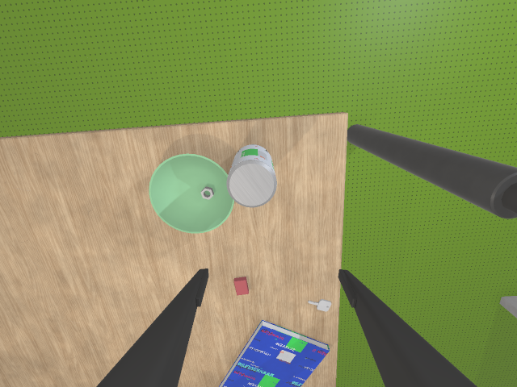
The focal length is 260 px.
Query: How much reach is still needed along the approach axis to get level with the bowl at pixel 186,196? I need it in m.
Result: Approx. 0.317 m
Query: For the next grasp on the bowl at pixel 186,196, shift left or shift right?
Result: Left
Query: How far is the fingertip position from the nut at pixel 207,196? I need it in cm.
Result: Approx. 33.4 cm
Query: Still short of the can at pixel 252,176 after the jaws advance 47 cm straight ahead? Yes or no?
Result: No
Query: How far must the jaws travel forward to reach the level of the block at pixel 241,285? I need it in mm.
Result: Approx. 308 mm
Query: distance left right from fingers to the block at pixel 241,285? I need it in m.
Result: Left: 0.042 m
